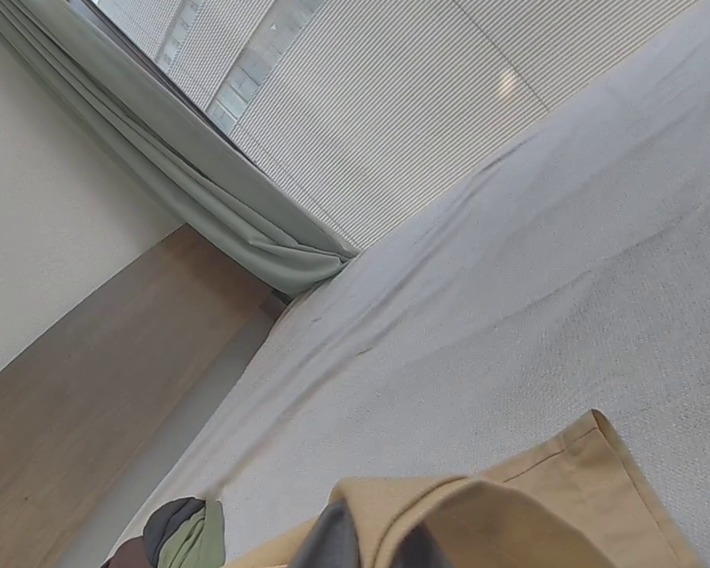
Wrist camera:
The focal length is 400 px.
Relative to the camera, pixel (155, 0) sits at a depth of 109.3 cm.
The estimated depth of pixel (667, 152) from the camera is 31.5 cm.
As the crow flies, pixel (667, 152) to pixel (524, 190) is 24.6 cm.
